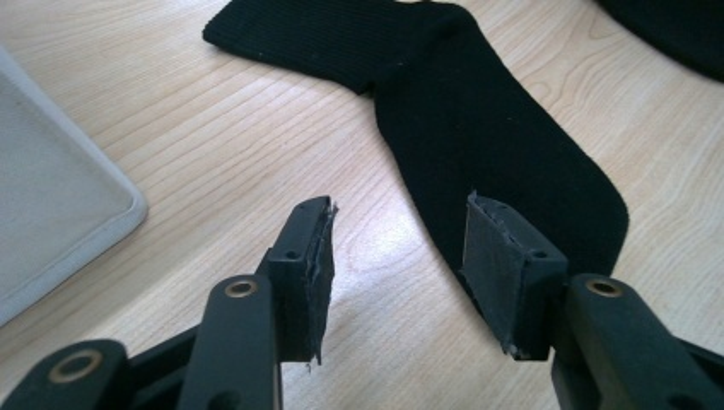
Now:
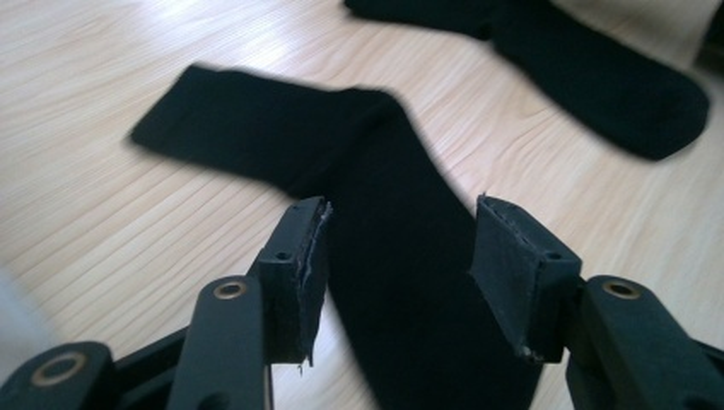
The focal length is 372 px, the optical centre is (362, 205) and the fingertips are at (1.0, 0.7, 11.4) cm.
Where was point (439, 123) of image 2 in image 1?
[509, 40]
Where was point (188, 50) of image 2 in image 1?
out of view
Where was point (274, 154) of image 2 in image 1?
[343, 57]
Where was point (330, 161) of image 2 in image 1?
[400, 64]
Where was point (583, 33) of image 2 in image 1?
out of view
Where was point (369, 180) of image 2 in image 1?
[440, 83]
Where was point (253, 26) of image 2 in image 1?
out of view
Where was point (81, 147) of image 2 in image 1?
[157, 42]
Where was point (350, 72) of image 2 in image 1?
out of view
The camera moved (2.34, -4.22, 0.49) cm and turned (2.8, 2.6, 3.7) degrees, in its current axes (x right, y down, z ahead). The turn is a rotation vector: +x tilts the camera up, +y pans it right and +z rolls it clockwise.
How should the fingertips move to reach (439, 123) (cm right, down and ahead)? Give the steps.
In image 1: (509, 40)
Lens distortion: small
With the camera's turn undone = (509, 40) rotated by (-2.8, -2.6, -3.7) degrees = (477, 55)
Parallax in y = 55 − 123 = -68 px
Pixels from centre = 55 − 205 = -150 px
Depth = (focal length × move down − pixels from centre × move ahead) ÷ parallax = (372 × (-4.22) − (-150) × 0.49) ÷ (-68) = (-1569.84 − (-73.5)) ÷ (-68) = -1496.34 ÷ (-68) = 22.0 cm
Right of the camera = (x − centre x) × depth ÷ focal length = (439 − 362) × 22.0 ÷ 372 = 4.6 cm
Down from the camera = (y − centre y) × depth ÷ focal length = (123 − 205) × 22.0 ÷ 372 = -4.8 cm
Offset = (right, down, depth) − fingertips = (4.6, -4.8, 22.0) − (1.0, 0.7, 11.4) = (3.6, -5.5, 10.6) cm
Is that point where the fingertips would close? no
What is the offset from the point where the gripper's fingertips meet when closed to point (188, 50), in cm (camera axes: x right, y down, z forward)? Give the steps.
In image 1: out of view, so can't triangulate
Depth ≈ 24.9 cm
Right of the camera = (x − centre x) × depth ÷ focal length = (188 − 362) × 24.9 ÷ 372 = -11.6 cm
Down from the camera = (y − centre y) × depth ÷ focal length = (50 − 205) × 24.9 ÷ 372 = -10.4 cm
Offset = (right, down, depth) − fingertips = (-11.6, -10.4, 24.9) − (1.0, 0.7, 11.4) = (-12.6, -11.1, 13.5) cm
Is that point where the fingertips would close? no
